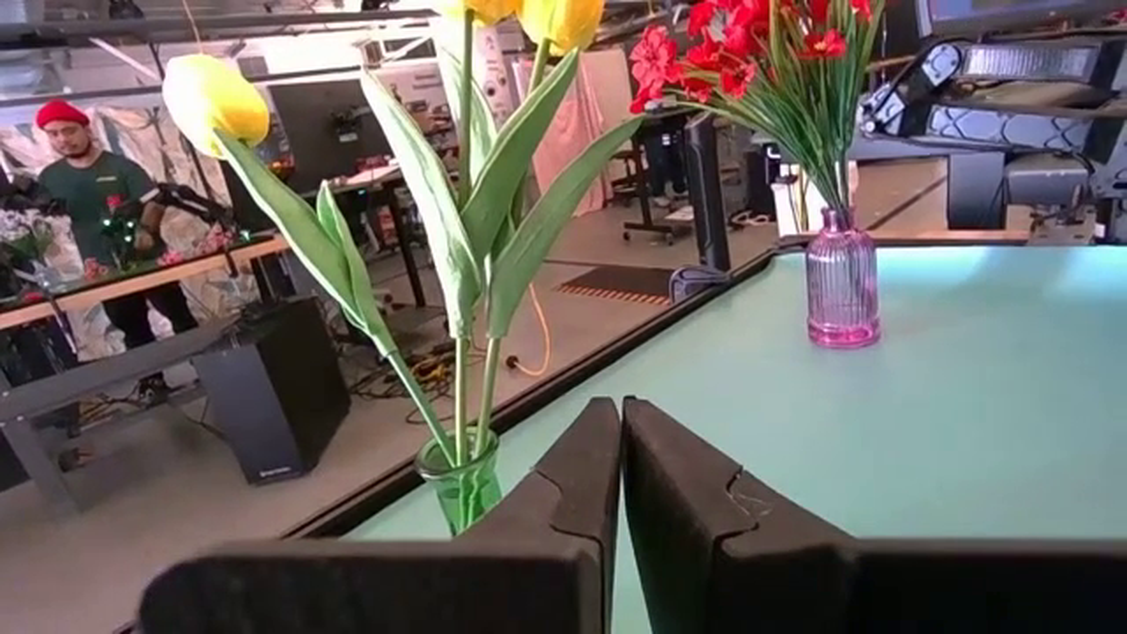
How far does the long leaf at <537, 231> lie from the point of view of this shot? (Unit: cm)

Approx. 22.3 cm

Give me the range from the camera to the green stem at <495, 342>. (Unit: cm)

Approx. 23.2 cm

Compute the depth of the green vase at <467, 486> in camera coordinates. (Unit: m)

Approx. 0.231 m

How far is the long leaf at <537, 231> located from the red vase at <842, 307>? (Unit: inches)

Approx. 15.7 in

